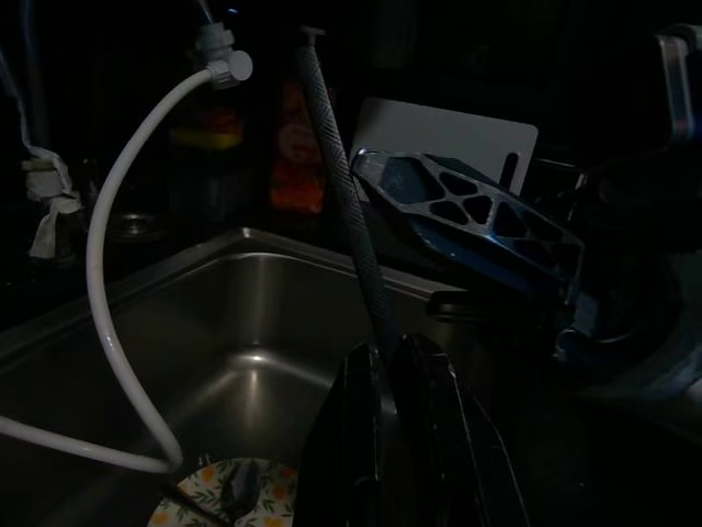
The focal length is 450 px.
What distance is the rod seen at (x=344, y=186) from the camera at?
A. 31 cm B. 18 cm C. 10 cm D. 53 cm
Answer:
C. 10 cm
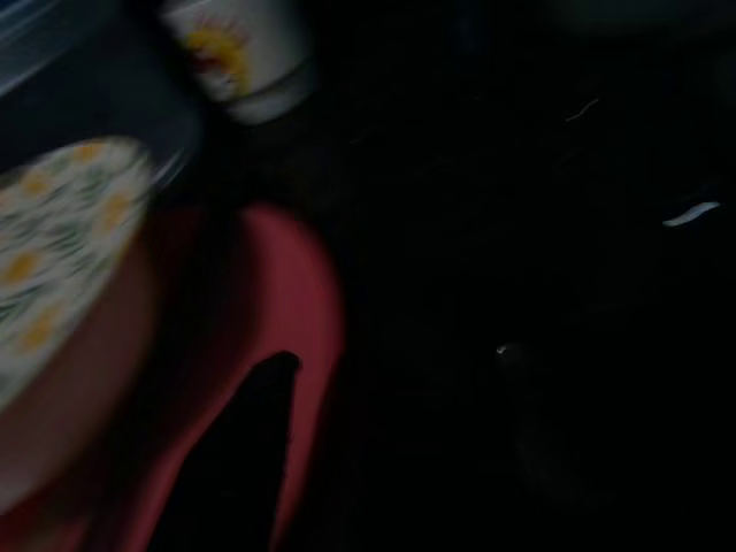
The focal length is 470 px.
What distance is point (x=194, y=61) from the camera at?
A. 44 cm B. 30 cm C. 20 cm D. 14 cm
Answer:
B. 30 cm
